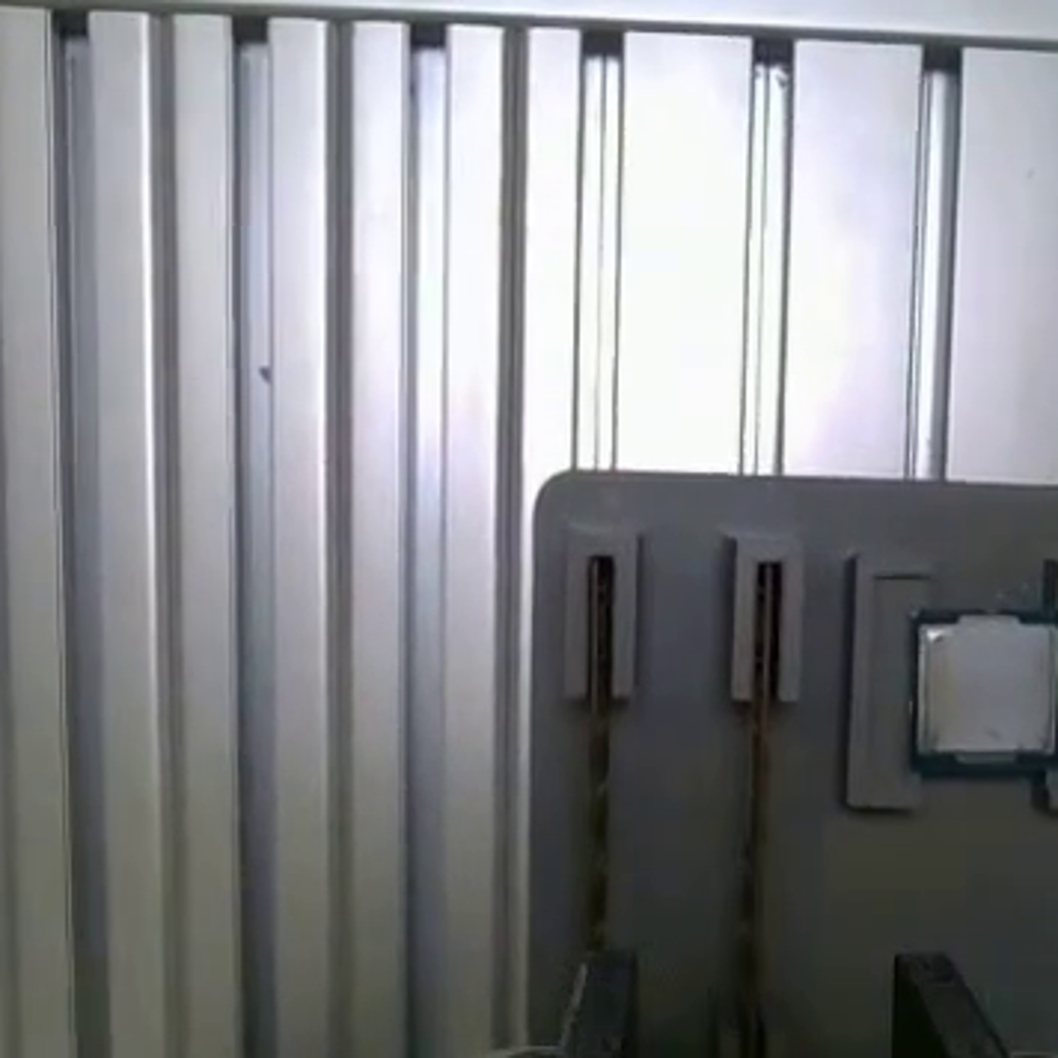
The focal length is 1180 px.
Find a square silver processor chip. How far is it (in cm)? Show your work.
Location: (988, 711)
Edges: (986, 769), (990, 614)
Size in pixels = √((990 − 986)² + (769 − 614)²) = 155 px
Physical size ≈ 3.5 cm
Distance from the camera = focal length × physical size / size in pixels = 1180 × 3.5 / 155 = 26.6 cm
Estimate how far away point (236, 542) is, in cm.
27.3
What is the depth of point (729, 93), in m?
0.267
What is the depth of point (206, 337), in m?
0.268
